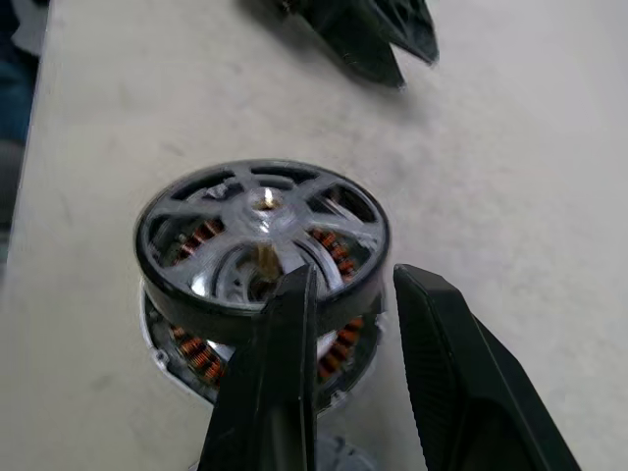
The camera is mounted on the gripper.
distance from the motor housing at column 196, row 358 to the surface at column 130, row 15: 172 mm
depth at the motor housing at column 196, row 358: 129 mm
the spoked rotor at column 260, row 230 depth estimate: 114 mm
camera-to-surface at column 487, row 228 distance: 224 mm
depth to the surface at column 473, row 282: 205 mm
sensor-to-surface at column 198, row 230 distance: 116 mm
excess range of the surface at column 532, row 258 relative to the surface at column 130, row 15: 38 mm
